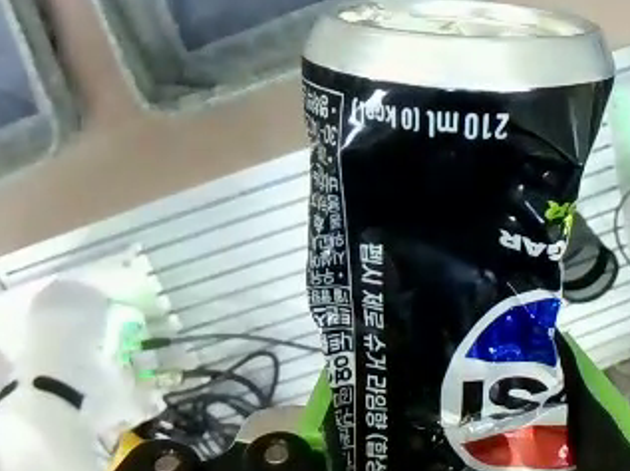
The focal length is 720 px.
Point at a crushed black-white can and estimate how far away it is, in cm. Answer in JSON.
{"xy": [450, 281], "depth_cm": 11.1}
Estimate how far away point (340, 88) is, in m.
0.11
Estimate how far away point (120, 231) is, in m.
0.79
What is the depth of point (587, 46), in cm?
10.9
